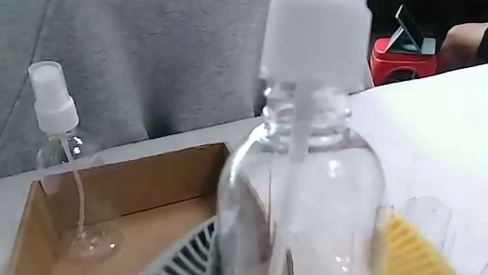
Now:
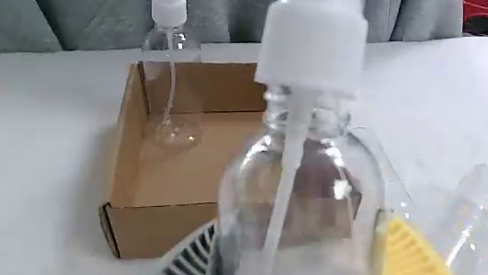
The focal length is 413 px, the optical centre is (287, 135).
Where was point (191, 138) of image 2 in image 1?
[112, 245]
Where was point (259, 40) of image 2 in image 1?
[179, 130]
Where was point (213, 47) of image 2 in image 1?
[131, 146]
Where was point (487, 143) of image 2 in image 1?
[415, 177]
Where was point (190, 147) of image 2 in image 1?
[112, 255]
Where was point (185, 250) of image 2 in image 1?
on the gripper
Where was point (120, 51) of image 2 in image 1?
[32, 172]
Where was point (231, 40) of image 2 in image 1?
[149, 136]
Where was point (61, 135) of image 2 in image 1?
out of view
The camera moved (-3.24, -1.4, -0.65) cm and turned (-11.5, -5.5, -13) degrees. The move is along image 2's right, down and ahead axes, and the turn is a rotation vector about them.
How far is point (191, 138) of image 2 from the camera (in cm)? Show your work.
Match in image 1: (112, 245)
Lens distortion: small
With the camera's turn undone = (112, 245) rotated by (11.5, 5.5, 13) degrees = (150, 123)
Parallax in x = 150 - 191 = -41 px
Pixels from centre = 150 - 287 = -137 px
Depth = (focal length * move right - pixels from centre * move ahead) / parallax = (413 * (-3.24) - (-137) * (-0.65)) / (-41) = (-1338.12 - 89.05) / (-41) = -1427.17 / (-41) = 34.8 cm
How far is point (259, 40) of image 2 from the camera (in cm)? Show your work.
Match in image 1: (179, 130)
Lens distortion: small
With the camera's turn undone = (179, 130) rotated by (11.5, 5.5, 13) degrees = (231, 27)
Parallax in x = 231 - 259 = -28 px
Pixels from centre = 231 - 287 = -56 px
Depth = (focal length * move right - pixels from centre * move ahead) / parallax = (413 * (-3.24) - (-56) * (-0.65)) / (-28) = (-1338.12 - 36.4) / (-28) = -1374.52 / (-28) = 49.1 cm
